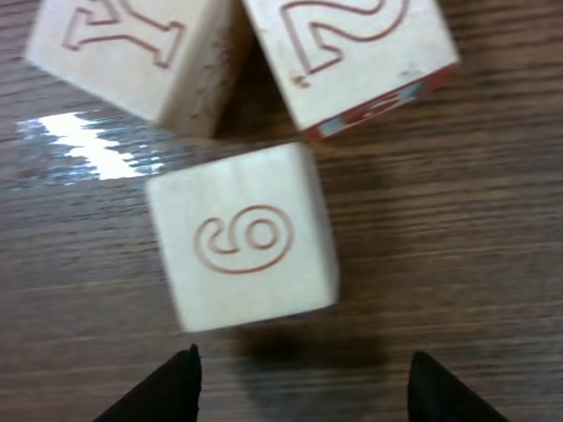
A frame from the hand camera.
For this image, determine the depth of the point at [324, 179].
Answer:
Around 102 millimetres
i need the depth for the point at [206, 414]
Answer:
Around 113 millimetres
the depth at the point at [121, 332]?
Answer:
Around 115 millimetres
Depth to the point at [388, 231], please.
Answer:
Around 101 millimetres
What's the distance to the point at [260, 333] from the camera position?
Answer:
Around 109 millimetres
